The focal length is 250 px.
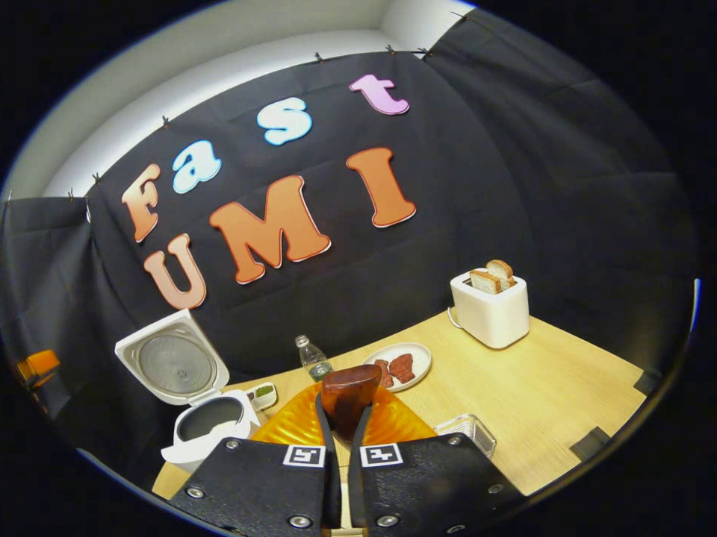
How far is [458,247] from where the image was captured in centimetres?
82.3

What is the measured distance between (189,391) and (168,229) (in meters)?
0.688

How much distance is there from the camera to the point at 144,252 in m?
0.712

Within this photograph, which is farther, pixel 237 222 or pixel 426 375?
pixel 237 222

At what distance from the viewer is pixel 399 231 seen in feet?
2.609

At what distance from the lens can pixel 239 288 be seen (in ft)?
2.536

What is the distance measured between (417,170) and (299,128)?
0.448 m

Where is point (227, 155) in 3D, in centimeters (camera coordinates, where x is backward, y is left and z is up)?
(-68.7, 46.6, 47.4)

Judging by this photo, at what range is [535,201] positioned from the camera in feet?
2.336

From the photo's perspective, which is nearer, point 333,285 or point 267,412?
point 267,412

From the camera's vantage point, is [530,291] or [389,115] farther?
[530,291]

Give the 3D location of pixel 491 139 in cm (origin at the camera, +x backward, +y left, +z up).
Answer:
(-74.1, -56.0, 60.0)

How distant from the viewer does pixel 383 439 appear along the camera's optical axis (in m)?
0.071

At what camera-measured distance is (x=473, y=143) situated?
0.748 meters

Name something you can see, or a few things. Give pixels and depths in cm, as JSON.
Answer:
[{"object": "plate", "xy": [423, 365], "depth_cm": 54.1}, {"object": "wooden spoon", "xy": [349, 391], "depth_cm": 9.3}, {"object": "toaster", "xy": [491, 309], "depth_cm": 45.5}]

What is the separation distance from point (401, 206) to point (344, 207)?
19.2 centimetres

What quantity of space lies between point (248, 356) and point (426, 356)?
68.5cm

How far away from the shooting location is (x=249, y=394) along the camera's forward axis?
2.078 feet
